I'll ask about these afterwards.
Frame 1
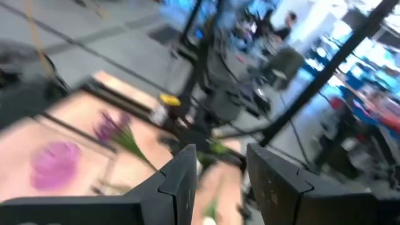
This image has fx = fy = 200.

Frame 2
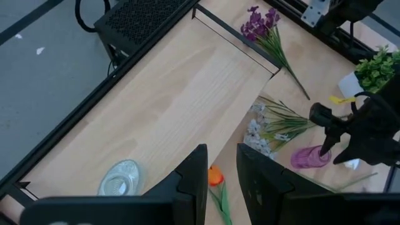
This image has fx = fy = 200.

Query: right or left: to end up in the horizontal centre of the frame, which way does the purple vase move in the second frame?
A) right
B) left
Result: B)
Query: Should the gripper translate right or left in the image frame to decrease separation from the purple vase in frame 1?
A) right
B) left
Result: B)
